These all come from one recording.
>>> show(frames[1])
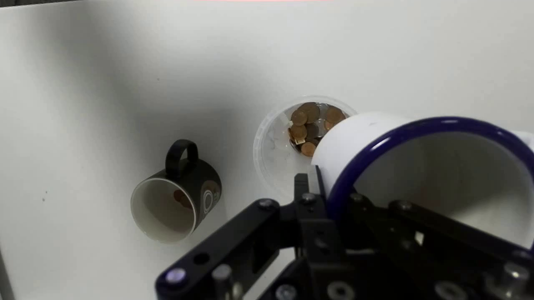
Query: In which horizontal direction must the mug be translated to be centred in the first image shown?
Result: Left.
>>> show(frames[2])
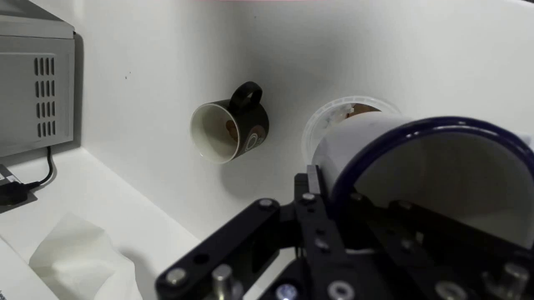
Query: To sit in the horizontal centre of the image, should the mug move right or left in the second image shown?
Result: Left.
